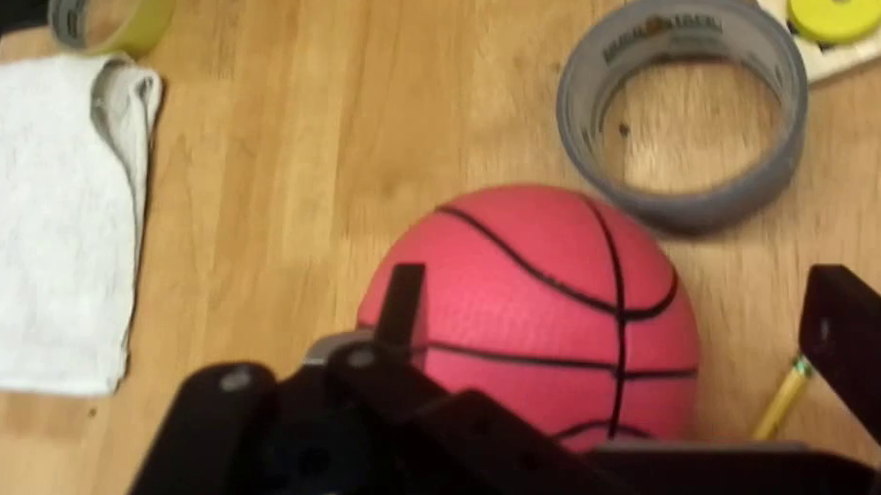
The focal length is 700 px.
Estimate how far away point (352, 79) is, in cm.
37.8
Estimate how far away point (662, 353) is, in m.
0.215
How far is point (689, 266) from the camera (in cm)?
29.2
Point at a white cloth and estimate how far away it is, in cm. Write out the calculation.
Position in the image: (39, 223)
Edges: (7, 391), (52, 57)
Size in the image = √((52 - 7)² + (391 - 57)²) = 337 px
Physical size ≈ 20.9 cm
Distance from the camera = focal length · physical size / size in the image = 700 · 20.9 / 337 = 43.4 cm
